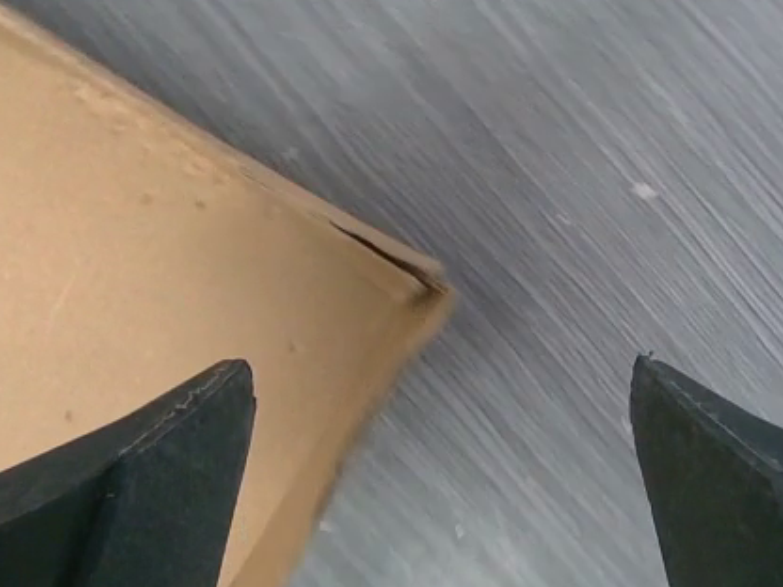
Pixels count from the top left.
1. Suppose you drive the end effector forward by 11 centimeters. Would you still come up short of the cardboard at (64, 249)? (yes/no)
No.
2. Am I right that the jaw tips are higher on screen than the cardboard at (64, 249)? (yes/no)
No.
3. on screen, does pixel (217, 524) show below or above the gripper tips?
In the image, pixel (217, 524) is below the gripper tips.
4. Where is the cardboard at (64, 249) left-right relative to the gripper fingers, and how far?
112 millimeters left, approximately.
